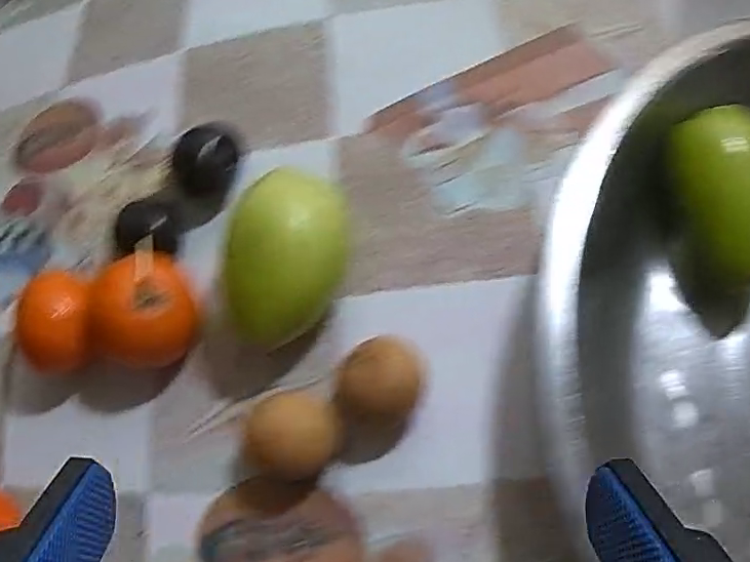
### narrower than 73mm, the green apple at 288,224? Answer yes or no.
yes

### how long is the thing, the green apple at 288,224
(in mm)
52mm

